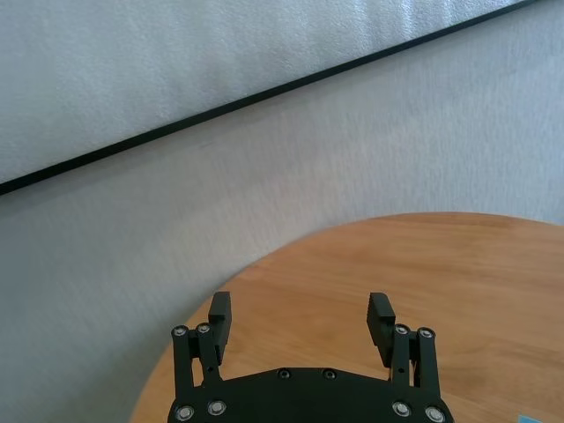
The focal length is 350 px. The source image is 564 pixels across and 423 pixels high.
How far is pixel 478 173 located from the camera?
2.515ft

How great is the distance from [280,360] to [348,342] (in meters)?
0.077

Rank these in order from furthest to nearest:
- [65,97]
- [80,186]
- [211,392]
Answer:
[80,186] > [65,97] > [211,392]

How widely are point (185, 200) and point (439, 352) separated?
358 millimetres

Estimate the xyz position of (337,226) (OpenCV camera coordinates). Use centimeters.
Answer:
(10.2, 1.9, 59.4)

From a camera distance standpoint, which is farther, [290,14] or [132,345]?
[132,345]

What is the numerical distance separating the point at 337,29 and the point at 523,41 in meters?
0.488

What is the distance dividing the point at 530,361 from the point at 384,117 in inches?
16.64

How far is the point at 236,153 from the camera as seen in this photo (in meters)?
0.496

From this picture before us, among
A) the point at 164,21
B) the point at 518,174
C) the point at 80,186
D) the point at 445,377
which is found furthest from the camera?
the point at 518,174

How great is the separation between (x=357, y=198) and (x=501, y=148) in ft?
1.357

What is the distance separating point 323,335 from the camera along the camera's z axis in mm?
395

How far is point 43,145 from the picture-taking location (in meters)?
0.359

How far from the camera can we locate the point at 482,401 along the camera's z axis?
288mm

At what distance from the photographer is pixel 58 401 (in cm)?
48.5

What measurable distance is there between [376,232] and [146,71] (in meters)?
0.391

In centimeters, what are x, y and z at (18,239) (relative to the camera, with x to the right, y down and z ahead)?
(-30.6, 2.8, 40.4)

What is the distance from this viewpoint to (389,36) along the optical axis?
52.5 centimetres

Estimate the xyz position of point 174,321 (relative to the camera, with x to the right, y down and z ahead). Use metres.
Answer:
(-0.160, 0.164, 0.532)

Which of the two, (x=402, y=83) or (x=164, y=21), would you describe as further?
(x=402, y=83)

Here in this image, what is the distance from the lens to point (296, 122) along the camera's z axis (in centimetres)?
52.6

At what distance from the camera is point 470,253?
1.467 feet
